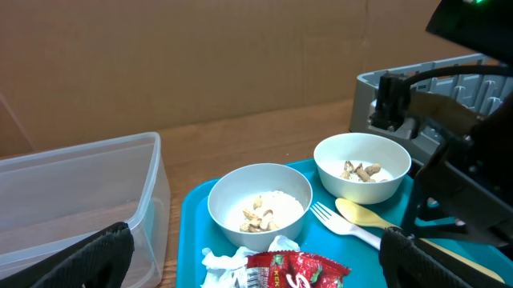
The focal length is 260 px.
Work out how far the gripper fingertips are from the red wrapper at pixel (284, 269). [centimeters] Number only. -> 11.6
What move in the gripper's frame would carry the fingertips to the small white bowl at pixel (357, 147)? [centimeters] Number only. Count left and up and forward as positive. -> [-15.2, -10.6, 28.4]
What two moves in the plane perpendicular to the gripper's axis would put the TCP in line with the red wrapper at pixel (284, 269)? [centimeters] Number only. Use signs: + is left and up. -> [-2.1, -9.6]
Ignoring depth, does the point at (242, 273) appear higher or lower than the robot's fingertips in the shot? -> Lower.
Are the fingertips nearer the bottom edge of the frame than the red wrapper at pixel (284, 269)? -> No.
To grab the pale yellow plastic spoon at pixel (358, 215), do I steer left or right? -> right
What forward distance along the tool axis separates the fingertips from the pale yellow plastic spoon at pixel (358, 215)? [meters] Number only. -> 0.169
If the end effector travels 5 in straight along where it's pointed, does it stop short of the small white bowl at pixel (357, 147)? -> Yes.
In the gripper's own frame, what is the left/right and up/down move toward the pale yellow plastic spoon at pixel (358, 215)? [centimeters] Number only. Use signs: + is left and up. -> [-12.1, -13.9]
